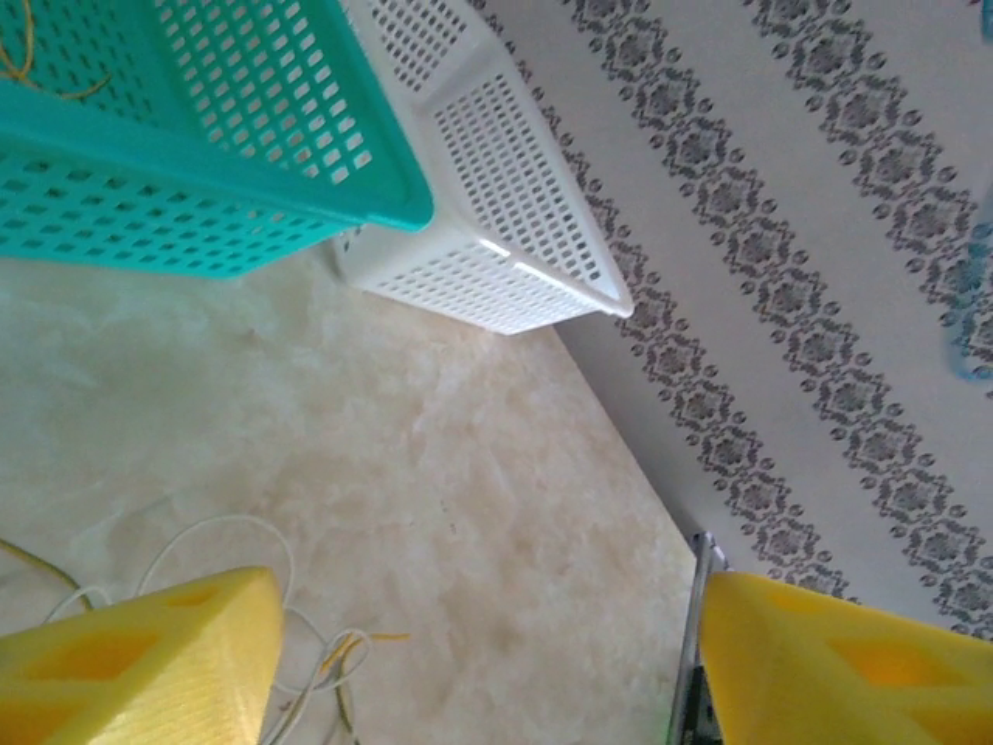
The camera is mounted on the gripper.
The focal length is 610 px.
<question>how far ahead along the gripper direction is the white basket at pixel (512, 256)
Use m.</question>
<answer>0.261 metres</answer>
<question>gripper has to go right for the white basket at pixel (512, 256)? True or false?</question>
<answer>True</answer>
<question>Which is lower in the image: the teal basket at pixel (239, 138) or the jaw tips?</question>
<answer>The jaw tips</answer>
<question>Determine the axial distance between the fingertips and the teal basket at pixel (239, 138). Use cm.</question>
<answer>26.8 centimetres</answer>
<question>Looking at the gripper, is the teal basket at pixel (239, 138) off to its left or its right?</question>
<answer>Left</answer>
